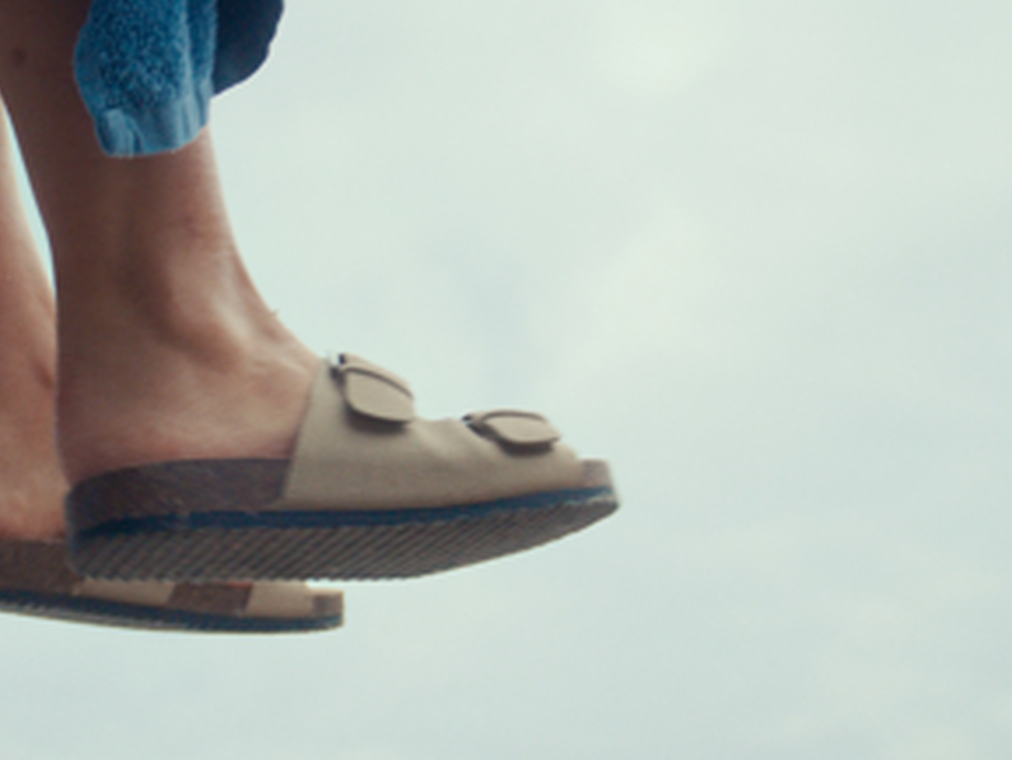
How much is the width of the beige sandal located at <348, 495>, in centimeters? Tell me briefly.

roughly 9.8 cm

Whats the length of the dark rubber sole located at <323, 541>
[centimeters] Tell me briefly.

around 25.1 cm

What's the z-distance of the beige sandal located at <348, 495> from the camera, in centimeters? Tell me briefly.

It's about 90.4 cm away.

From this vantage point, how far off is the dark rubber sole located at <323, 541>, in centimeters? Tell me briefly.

That's 91.7 cm.

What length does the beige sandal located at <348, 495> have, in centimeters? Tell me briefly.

Approximately 24.9 cm.

